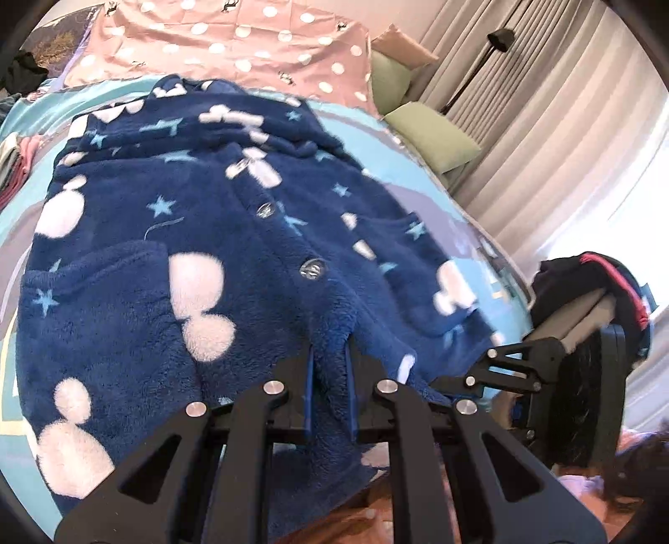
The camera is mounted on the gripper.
Can you see a robe? Format: JSON
Answer: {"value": true}
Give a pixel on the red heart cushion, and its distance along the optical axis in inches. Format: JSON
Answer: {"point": null, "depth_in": null}
